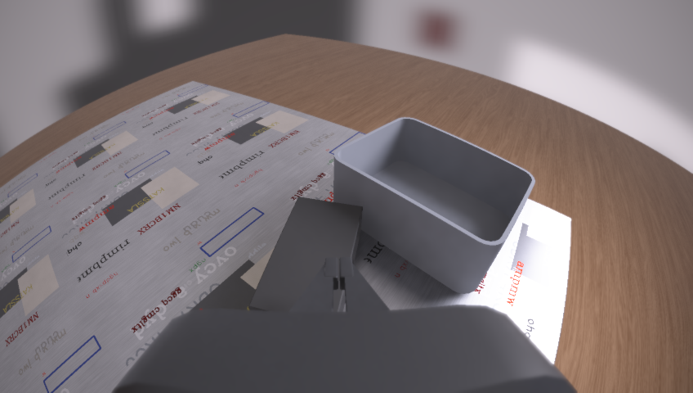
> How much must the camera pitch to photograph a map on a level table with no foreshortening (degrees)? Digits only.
50
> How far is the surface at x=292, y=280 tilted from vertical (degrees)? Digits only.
90
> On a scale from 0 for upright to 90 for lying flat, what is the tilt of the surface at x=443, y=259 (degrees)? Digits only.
0
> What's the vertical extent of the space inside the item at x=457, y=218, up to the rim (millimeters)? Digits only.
54
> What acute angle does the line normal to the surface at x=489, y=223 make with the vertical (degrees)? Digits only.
0
